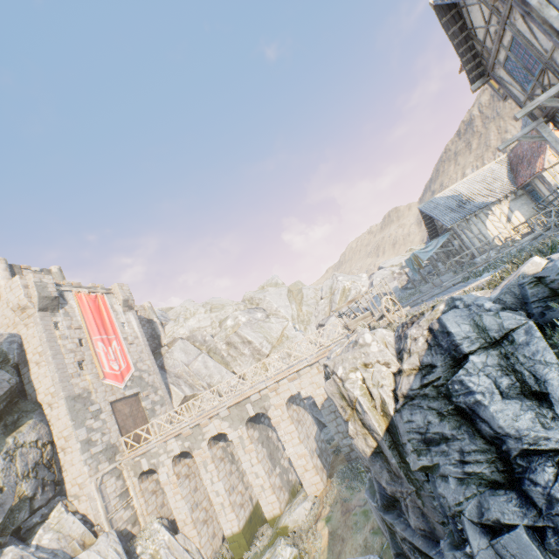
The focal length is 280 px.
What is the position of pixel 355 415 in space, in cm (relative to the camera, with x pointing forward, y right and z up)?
(792, 217, -385)

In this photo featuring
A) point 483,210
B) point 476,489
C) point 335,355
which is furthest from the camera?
point 483,210

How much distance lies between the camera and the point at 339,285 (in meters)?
38.1

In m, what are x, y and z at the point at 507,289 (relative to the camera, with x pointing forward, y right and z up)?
(5.84, 4.75, -0.21)

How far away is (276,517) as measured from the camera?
1644 cm

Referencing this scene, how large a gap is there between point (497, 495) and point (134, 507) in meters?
22.7

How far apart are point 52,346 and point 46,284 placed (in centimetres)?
490

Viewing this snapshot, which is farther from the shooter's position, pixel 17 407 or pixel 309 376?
pixel 17 407

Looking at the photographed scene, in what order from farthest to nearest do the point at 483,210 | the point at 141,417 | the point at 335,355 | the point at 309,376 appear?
the point at 141,417 > the point at 483,210 > the point at 309,376 > the point at 335,355

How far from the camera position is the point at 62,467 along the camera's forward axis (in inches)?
707

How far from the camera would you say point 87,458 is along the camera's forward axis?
17.8m

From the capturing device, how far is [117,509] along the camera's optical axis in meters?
17.8

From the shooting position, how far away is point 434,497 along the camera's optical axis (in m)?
5.78

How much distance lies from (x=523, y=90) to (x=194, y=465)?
27.3 m

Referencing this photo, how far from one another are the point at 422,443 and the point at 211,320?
34.8 meters

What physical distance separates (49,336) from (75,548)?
41.3 feet

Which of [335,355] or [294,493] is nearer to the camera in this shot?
[335,355]

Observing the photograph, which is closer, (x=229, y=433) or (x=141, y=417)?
(x=229, y=433)

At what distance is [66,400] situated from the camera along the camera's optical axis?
731 inches

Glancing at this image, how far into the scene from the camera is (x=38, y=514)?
1582cm

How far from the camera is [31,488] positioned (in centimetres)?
1560

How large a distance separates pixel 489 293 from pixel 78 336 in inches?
1018

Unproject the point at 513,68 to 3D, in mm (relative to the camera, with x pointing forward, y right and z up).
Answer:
(10047, 8399, 7582)
